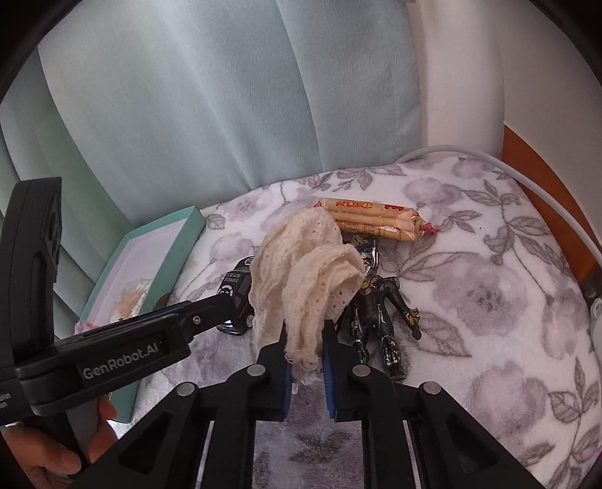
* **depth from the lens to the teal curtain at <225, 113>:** 21.1 centimeters.
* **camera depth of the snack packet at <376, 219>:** 15.6 centimeters.
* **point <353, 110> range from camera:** 19.9 centimeters.
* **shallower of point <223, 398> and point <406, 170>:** Point <223, 398>.
